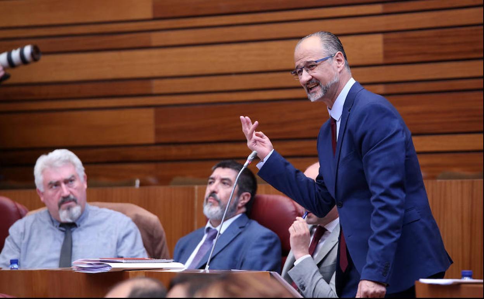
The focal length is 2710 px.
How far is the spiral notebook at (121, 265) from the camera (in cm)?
897.8
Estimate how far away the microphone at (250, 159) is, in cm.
913.3
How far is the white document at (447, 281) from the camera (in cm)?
736.0
